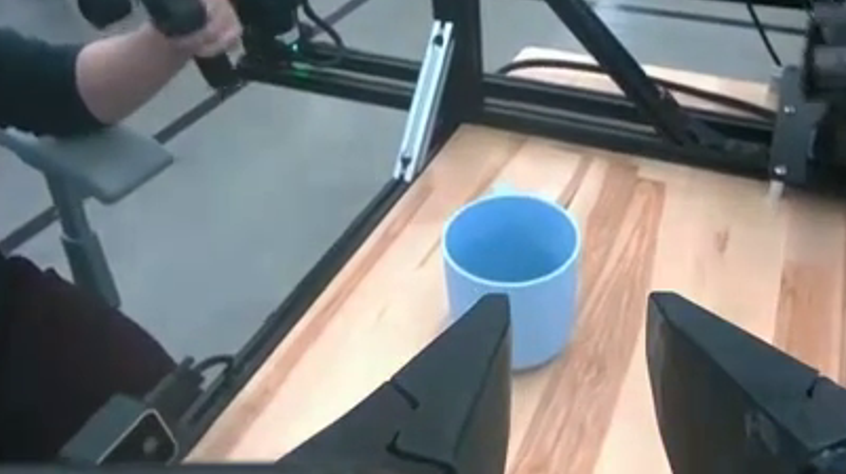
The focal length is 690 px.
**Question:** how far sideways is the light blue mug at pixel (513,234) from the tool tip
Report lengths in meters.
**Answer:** left: 0.011 metres

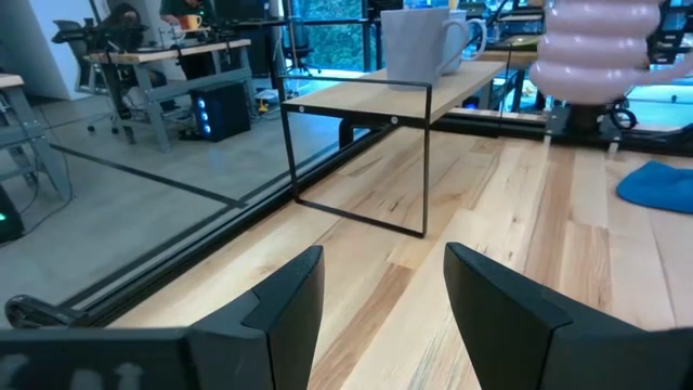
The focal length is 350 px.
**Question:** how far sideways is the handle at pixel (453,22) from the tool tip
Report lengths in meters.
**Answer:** right: 0.114 metres

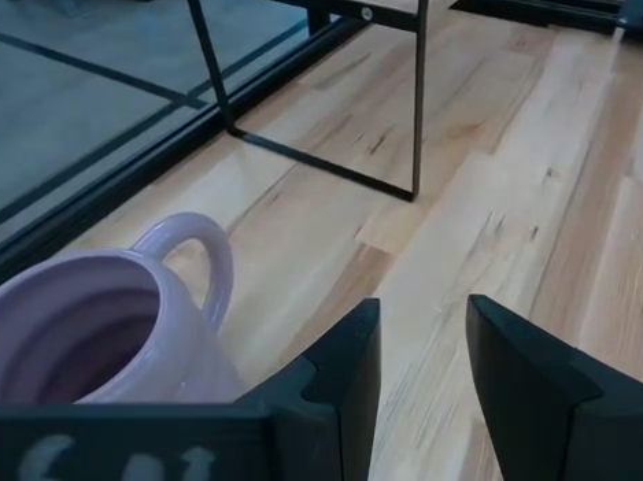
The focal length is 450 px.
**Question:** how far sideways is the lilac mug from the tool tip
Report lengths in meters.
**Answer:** left: 0.147 metres

